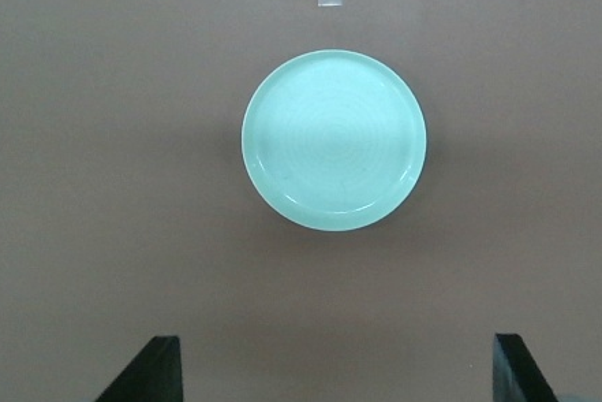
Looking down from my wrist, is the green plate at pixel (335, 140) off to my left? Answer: yes
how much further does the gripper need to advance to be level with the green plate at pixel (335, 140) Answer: The green plate at pixel (335, 140): 383 millimeters.
